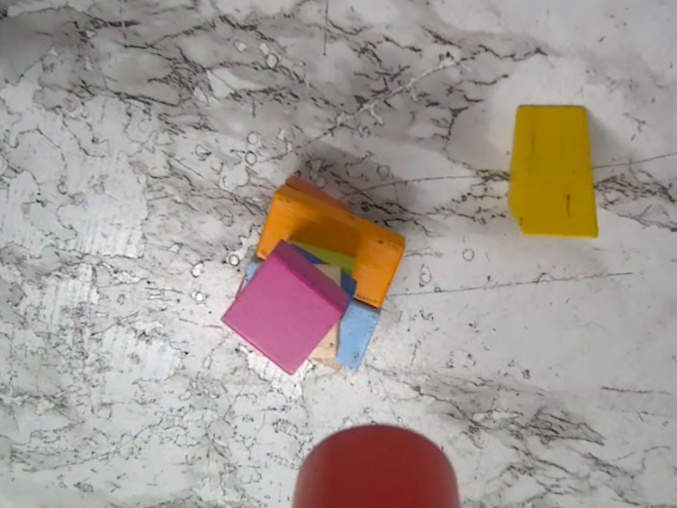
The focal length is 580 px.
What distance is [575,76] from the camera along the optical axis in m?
0.237

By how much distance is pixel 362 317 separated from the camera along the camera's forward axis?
249mm

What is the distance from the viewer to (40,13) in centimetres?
26.1

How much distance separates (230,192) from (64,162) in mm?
78

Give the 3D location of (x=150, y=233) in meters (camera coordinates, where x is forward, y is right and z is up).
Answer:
(0.284, -0.089, 0.008)

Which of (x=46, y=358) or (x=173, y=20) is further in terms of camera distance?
(x=46, y=358)

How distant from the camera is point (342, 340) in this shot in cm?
25.3

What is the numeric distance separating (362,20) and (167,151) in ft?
0.339

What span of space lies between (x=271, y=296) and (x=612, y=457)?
21.1 centimetres

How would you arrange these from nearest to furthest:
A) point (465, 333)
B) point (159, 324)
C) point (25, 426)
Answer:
point (465, 333) < point (159, 324) < point (25, 426)

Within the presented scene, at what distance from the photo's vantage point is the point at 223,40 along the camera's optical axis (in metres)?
0.254

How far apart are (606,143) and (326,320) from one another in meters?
0.147

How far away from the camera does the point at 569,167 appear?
22.7 cm

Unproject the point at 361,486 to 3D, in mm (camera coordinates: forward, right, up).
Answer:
(87, 4, -34)

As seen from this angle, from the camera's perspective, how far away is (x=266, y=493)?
12.61 inches

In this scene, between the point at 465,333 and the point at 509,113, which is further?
the point at 465,333

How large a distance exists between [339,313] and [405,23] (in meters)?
0.123

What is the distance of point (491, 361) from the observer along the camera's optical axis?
0.914 feet

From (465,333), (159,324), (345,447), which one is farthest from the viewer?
(159,324)

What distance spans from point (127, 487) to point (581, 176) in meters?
0.287

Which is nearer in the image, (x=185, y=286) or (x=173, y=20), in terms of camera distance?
(x=173, y=20)

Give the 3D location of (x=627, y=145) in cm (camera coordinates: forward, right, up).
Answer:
(24.1, 12.4, 4.3)

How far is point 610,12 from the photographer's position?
228mm
